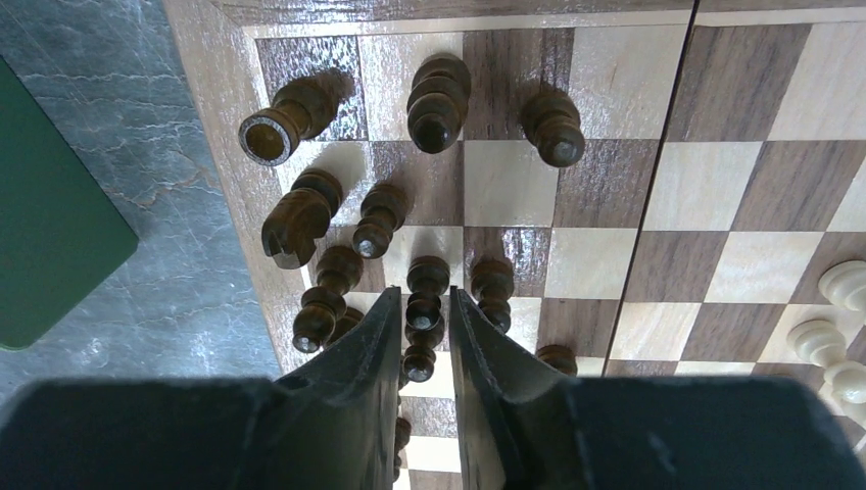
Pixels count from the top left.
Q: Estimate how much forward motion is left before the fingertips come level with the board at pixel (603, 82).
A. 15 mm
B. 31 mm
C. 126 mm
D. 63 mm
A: B. 31 mm
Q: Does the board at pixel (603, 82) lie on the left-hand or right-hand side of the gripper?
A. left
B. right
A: B. right
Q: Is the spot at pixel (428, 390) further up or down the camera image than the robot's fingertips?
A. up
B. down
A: B. down
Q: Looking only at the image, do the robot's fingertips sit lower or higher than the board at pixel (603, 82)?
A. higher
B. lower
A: B. lower
